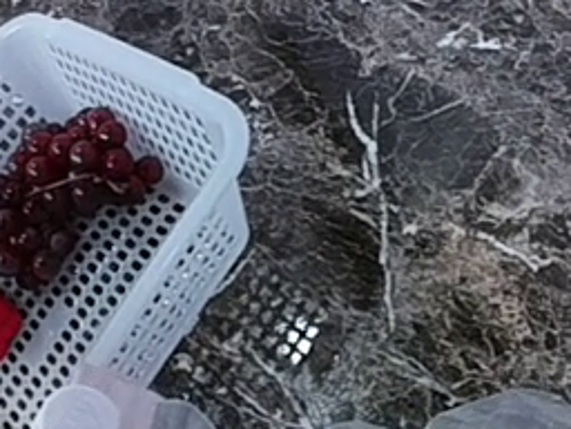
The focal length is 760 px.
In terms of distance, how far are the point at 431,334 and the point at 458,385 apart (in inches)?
1.34

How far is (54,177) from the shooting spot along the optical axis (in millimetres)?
502

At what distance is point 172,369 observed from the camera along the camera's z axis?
18.33 inches

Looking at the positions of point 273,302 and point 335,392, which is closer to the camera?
point 335,392

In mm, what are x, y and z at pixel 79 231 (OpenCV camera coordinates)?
(-148, 10, 538)

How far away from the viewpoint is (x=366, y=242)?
455 millimetres

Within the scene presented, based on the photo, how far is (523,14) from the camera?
490 mm

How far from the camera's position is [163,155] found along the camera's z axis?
503mm

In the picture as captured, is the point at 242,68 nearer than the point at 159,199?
No

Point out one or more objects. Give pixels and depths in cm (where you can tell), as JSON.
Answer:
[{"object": "white slider", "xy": [76, 425]}, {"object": "white basket", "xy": [177, 110], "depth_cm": 43.8}]

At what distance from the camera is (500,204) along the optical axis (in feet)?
1.424

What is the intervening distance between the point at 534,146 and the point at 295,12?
218 millimetres

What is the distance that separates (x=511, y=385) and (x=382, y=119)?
194mm

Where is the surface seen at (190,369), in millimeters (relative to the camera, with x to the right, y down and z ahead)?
(-59, 94, 461)

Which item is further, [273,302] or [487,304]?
[273,302]

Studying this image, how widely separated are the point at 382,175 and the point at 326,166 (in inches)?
1.53

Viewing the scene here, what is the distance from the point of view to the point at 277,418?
0.426m

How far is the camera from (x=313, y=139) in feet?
1.655
